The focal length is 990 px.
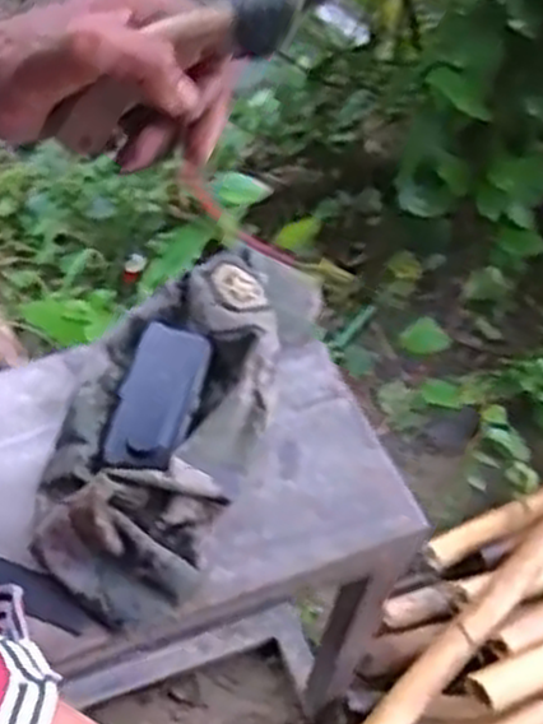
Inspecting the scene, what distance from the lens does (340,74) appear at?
1156 mm

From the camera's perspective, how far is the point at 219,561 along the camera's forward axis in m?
0.578

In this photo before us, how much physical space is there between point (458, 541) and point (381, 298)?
357 mm

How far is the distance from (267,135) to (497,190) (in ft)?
1.207

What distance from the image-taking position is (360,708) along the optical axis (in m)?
0.899

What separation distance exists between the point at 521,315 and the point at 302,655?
516 mm

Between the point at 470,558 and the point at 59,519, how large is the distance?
0.550 meters

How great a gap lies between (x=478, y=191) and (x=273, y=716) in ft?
1.848

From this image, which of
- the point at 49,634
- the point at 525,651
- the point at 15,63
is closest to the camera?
the point at 15,63

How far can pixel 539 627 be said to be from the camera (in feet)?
3.020

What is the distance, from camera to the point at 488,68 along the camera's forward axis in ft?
3.220

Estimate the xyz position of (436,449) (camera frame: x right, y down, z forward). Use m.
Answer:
(0.179, 0.096, 1.131)

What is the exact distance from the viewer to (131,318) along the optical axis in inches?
25.50

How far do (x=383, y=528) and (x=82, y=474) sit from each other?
18.2 cm

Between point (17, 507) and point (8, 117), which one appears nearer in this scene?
point (8, 117)

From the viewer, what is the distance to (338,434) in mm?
643

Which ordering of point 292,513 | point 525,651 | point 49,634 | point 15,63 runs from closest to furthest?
point 15,63 → point 49,634 → point 292,513 → point 525,651

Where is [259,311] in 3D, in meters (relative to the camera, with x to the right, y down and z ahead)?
(-0.009, -0.033, 0.646)

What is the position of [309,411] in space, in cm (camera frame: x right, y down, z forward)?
(2.3, 3.1, 64.8)

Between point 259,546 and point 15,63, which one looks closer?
point 15,63

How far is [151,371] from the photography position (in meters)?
0.626

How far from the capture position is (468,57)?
99.4 centimetres
